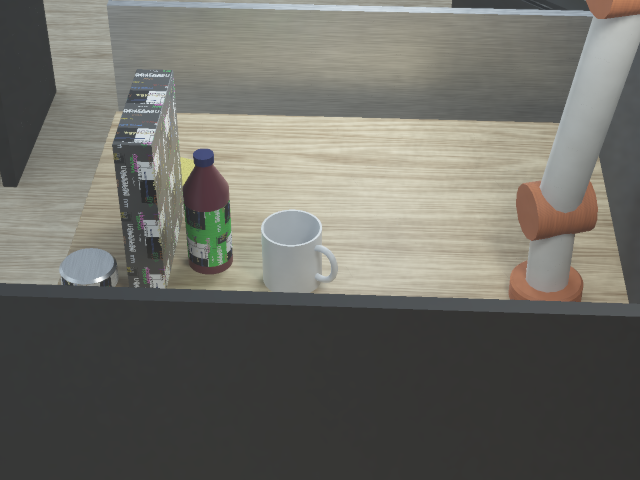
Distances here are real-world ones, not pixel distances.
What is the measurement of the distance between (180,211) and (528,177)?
58.2 centimetres

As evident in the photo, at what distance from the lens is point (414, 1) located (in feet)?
13.29

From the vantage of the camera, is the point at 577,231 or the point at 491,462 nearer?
the point at 491,462

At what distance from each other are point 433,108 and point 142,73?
0.65 metres

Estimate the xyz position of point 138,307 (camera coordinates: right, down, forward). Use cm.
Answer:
(-18.5, 6.9, 133.0)

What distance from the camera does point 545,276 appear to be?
1.86 m

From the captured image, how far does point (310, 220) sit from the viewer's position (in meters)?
1.94

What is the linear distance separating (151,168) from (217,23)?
1.872ft

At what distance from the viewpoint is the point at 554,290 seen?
187.9 cm

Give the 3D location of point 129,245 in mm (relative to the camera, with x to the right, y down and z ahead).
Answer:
(-276, 8, 1890)

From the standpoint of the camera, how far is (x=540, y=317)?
1.31m

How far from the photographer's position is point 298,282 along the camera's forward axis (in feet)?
6.28

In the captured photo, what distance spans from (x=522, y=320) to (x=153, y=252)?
737mm

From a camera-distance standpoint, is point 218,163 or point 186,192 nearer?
point 186,192

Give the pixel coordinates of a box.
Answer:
[149, 178]

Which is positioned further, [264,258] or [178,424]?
[264,258]

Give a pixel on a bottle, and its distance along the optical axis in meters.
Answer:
(207,216), 1.904 meters

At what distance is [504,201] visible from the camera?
2117 millimetres

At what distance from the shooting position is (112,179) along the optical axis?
7.122 ft
